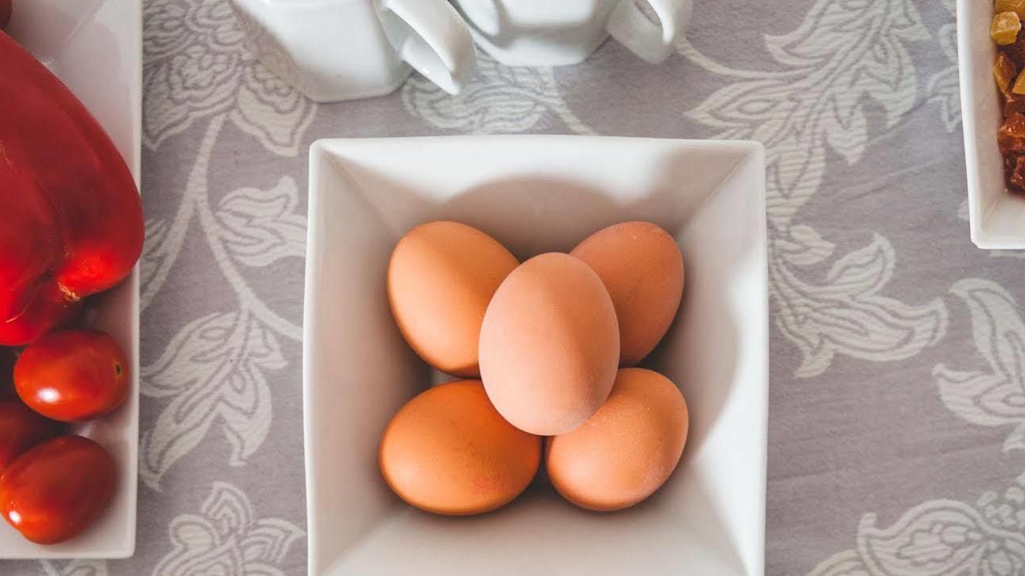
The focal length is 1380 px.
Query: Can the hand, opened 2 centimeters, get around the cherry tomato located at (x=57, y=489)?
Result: no
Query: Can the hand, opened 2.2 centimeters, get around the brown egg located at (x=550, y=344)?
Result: no
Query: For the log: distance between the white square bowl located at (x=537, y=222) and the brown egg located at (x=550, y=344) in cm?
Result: 6.9
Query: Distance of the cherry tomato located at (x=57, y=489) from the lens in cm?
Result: 46.5
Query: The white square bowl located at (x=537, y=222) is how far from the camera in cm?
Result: 44.9
